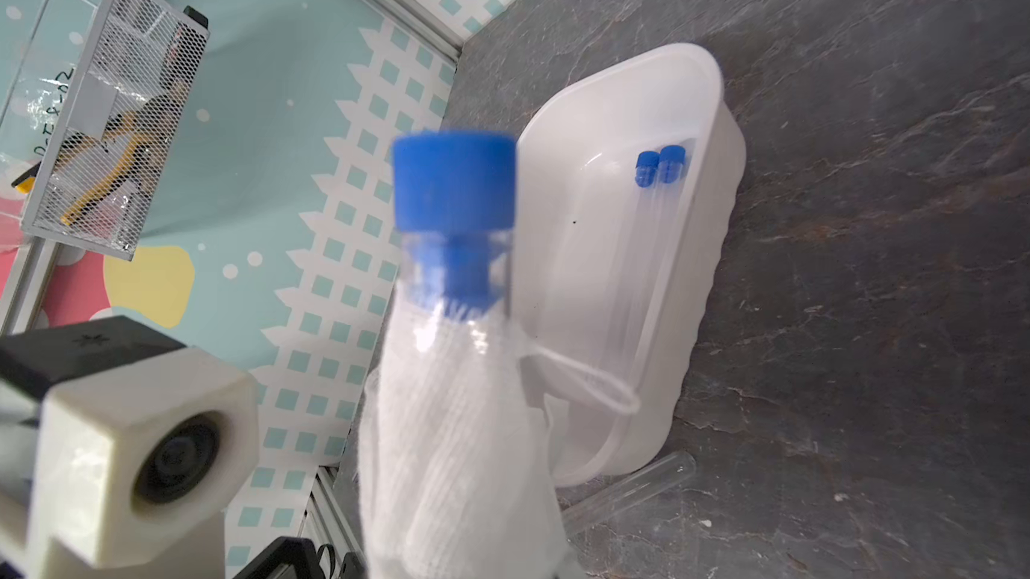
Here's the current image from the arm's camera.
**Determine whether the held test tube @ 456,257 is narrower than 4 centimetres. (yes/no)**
yes

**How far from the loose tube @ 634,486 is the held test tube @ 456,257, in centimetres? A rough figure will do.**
25 centimetres

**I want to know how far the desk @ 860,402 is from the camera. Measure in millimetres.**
178 millimetres

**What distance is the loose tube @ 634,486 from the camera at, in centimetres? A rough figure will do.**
25 centimetres

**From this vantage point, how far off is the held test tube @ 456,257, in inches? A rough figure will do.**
2 inches

